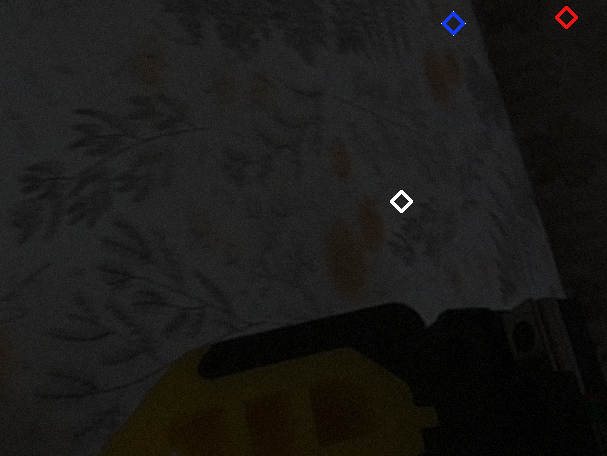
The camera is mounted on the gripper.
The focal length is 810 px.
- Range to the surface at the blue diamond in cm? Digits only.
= 62.6
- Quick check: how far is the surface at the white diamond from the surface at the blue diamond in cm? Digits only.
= 21.2
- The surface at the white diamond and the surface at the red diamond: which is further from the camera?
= surface at the red diamond
